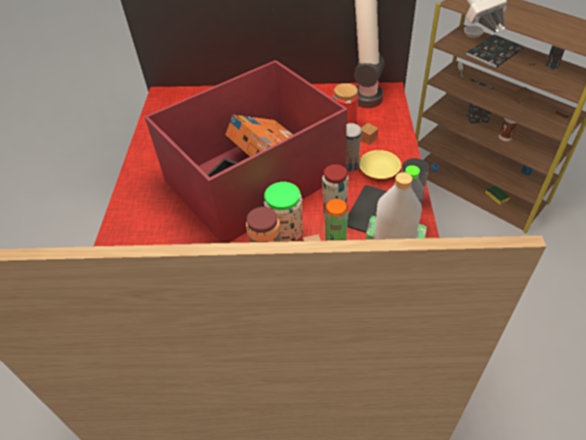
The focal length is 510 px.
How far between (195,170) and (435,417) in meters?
0.77

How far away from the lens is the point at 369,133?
1.48 m

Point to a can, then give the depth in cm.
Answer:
(336, 220), 115.2 cm

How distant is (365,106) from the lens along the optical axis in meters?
1.62

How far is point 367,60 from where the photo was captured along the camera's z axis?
152.1 cm

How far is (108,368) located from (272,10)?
1114 mm

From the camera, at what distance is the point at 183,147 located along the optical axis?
1396 millimetres

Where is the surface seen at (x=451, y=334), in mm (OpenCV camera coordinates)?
(273, 197, 863)

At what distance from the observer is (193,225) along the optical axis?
1319mm

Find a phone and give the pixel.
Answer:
[365, 208]

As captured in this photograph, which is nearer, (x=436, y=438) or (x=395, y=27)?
(x=436, y=438)

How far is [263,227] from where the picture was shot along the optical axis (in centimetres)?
111.6

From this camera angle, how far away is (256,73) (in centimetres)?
140.3

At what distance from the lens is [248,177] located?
3.871 feet

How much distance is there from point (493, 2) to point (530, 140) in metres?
1.09

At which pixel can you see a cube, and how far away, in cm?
(369, 134), 147.4 cm

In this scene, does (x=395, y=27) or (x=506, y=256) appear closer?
(x=506, y=256)

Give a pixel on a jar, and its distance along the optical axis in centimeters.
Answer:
[286, 209], 117.4 centimeters

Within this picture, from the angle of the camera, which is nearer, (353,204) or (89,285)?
(89,285)

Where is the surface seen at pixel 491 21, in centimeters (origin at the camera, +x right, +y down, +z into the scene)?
(53.4, -53.5, 134.2)

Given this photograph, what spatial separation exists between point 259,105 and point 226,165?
0.679 ft
